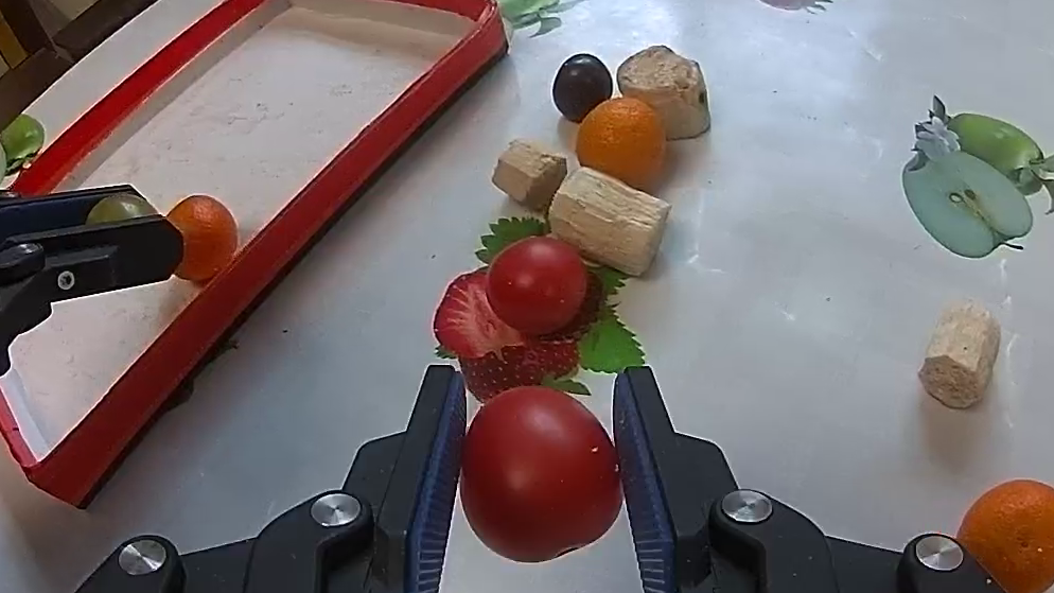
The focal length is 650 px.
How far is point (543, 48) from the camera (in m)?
0.331
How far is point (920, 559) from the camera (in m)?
0.060
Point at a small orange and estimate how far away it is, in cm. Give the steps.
Pixel: (620, 140)
Opposite edges: (583, 120), (663, 154)
Size in pixels = √((663 - 583)² + (154 - 120)²) = 87 px
Real size ≈ 3.3 cm
Distance = focal length · real size / size in pixels = 650 · 3.3 / 87 = 24.7 cm
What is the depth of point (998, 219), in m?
0.214
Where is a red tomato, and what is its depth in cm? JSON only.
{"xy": [538, 480], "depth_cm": 10.5}
